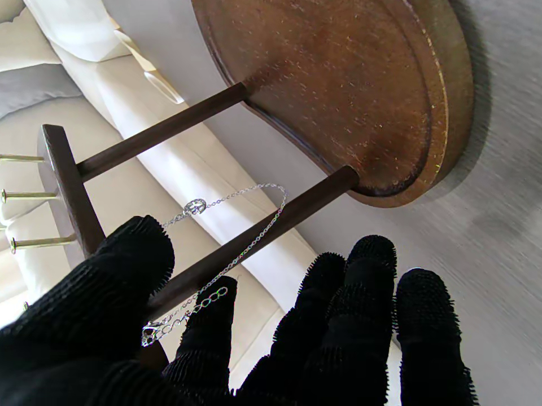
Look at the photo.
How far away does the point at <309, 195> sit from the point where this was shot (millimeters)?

185 millimeters

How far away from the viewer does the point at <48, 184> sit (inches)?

8.6 inches

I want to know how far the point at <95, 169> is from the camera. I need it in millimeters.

231 millimeters

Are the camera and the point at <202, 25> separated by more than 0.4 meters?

nope

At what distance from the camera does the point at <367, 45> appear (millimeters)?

131 millimeters

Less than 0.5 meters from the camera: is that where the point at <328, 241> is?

yep

